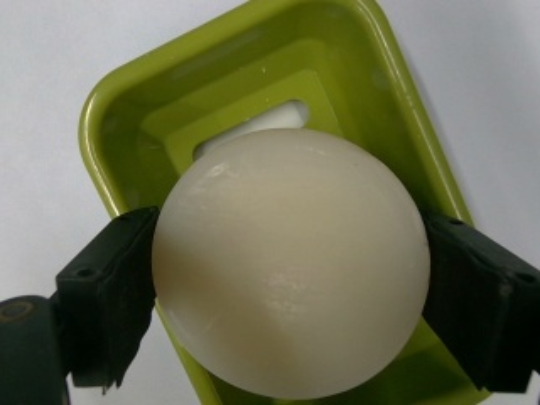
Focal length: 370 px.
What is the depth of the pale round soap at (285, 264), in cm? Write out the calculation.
Physical size: about 6.0 cm
Edges: (154, 264), (427, 264)
Apparent size = 427 - 154 = 273 px
Depth = focal length * physical size / apparent size = 370 * 6.0 / 273 = 8.1 cm
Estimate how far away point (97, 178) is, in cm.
10.4
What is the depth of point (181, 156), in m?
0.13
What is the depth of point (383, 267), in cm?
7.6
